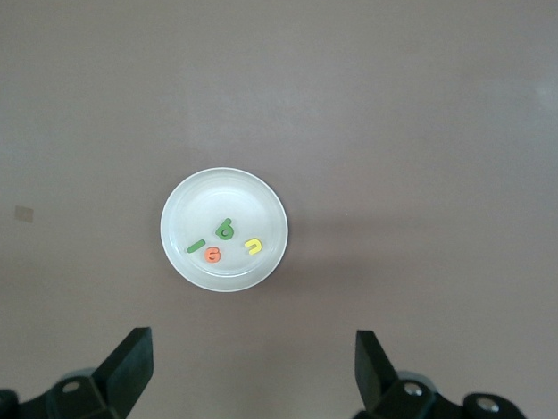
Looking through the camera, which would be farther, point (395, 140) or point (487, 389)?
point (487, 389)

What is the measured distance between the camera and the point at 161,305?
582mm

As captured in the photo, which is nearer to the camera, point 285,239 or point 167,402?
point 285,239

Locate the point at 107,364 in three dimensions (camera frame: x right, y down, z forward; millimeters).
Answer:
(-59, 54, 118)

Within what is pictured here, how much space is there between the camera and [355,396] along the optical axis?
59.8 cm

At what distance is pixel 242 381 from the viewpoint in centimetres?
59.8

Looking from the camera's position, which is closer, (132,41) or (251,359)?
(132,41)

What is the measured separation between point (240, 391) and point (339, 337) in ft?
0.65

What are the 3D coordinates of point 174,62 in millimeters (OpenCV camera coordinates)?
(-160, -226, 528)

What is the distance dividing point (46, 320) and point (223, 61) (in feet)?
1.72

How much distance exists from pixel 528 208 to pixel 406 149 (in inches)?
8.79

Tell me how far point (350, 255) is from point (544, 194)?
1.073 feet

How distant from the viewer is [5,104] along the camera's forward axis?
21.21 inches

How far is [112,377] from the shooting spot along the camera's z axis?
0.11m

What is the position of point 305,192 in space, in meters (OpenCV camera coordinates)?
(0.043, -0.027, 0.554)

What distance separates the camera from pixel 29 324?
58.9 cm

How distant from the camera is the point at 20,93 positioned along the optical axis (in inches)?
21.11

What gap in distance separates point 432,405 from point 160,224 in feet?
1.72

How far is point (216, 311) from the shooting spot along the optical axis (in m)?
0.58

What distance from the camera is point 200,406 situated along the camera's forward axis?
0.61 meters

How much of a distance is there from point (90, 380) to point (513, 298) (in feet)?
2.16
